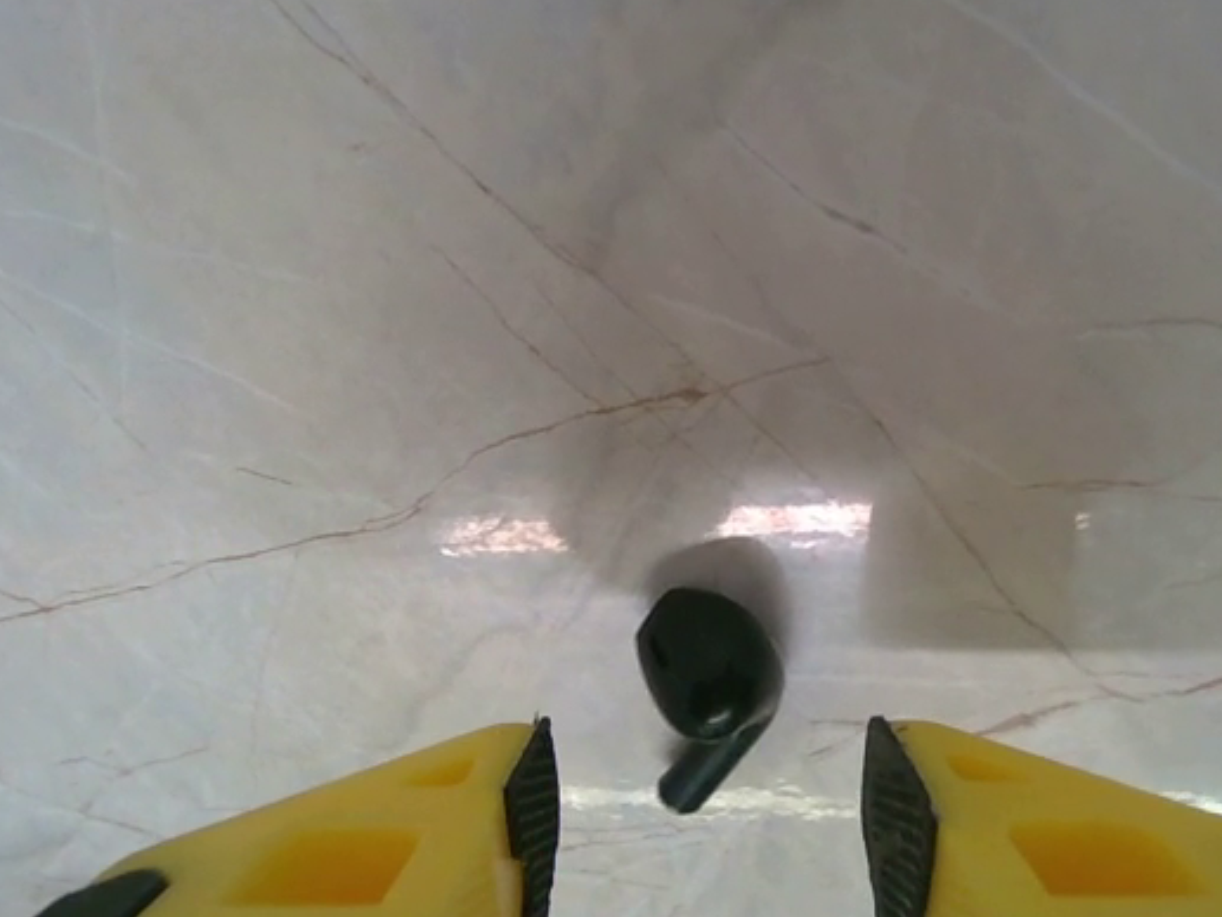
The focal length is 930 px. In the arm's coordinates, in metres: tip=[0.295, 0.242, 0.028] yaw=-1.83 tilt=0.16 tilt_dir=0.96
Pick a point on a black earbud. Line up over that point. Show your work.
Black earbud: pixel (712, 665)
Going straight down, the gripper lands at: (718, 718)
Gap right in the image ~ -0.001 m
Gap up in the image ~ 0.005 m
Image right, in the arm's axes = (cos(yaw), sin(yaw)) = (cos(-1.83), sin(-1.83)) = (-0.256, -0.967)
Image up, in the arm's axes = (-sin(yaw), cos(yaw)) = (0.967, -0.256)
Move = gap right * image right + gap up * image up = -0.001 * (-0.256, -0.967) + 0.005 * (0.967, -0.256) = (0.005, 0.000) m
New position = tip + move = (0.295, 0.242) + (0.005, 0.000) = (0.300, 0.242) m
Distance to move = sqrt(0.005**2 + 0.000**2) = 0.005 m
Already lined up (within 0.02 m)? 0.005 < 0.02, so yes
